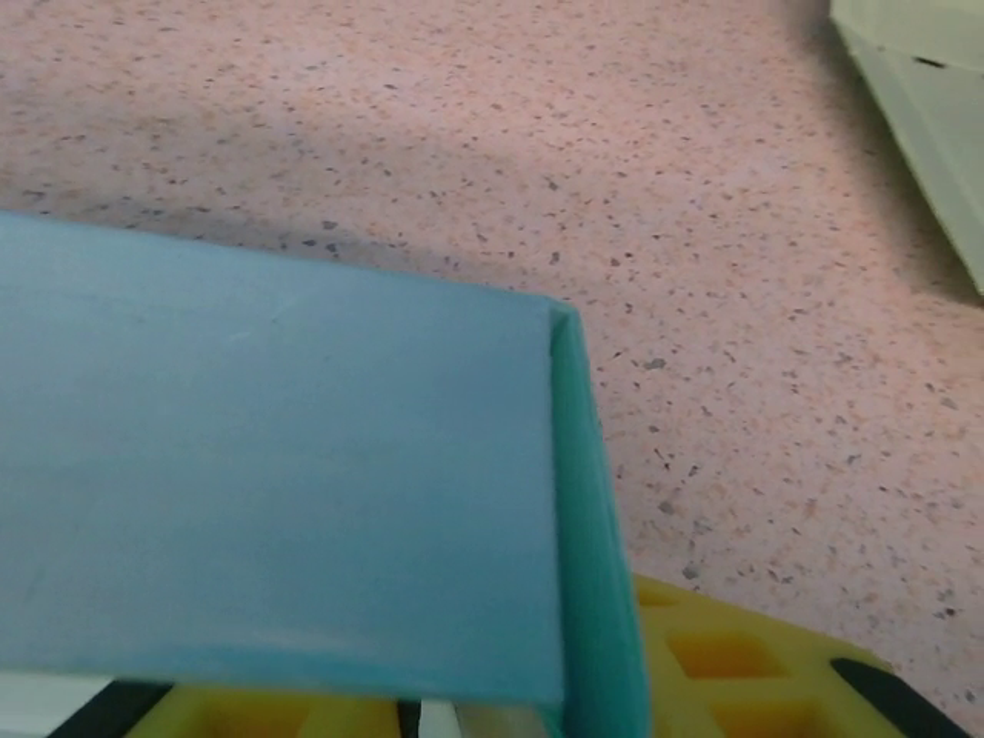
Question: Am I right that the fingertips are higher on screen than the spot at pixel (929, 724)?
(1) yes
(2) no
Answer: (1)

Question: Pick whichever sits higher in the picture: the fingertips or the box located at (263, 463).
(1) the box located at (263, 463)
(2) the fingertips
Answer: (1)

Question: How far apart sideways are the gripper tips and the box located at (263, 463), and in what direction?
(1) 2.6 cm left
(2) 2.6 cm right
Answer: (1)

